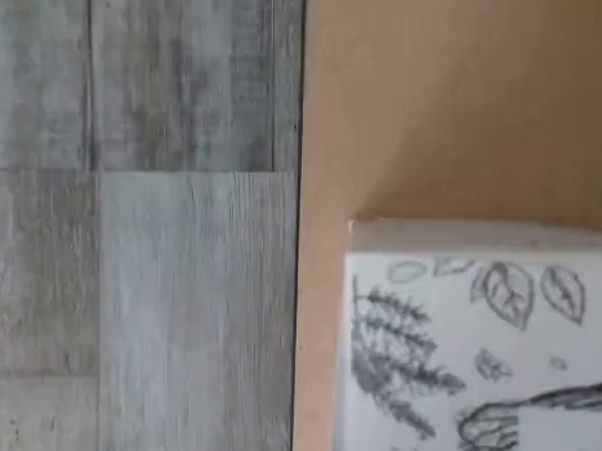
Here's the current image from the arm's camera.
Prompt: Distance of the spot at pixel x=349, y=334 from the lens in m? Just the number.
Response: 0.114

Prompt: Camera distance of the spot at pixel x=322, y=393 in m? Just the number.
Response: 0.294

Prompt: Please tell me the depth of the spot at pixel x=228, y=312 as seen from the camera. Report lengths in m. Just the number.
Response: 0.371

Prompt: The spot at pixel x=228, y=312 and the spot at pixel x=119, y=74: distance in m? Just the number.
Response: 0.124

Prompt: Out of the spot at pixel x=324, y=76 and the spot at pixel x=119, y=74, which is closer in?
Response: spot at pixel x=324, y=76

